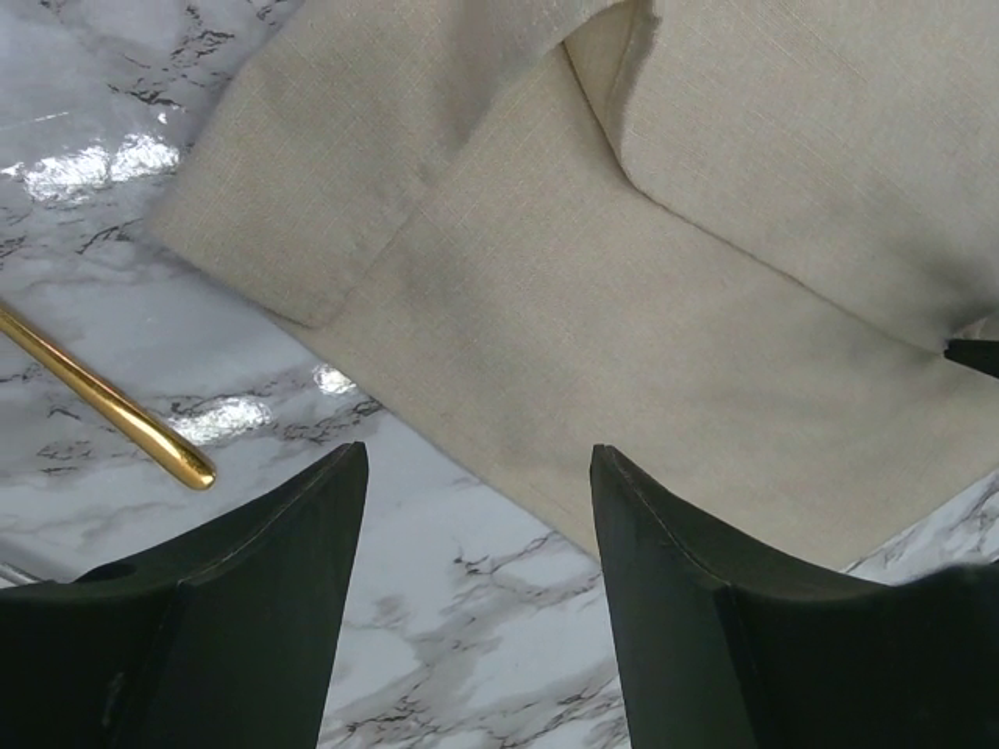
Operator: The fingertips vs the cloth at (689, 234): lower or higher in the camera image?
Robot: Lower.
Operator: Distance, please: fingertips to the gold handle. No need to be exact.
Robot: Roughly 12 cm.
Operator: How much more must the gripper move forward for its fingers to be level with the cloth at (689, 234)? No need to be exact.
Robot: Roughly 13 cm.
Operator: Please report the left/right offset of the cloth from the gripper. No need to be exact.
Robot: Right: 8 cm.
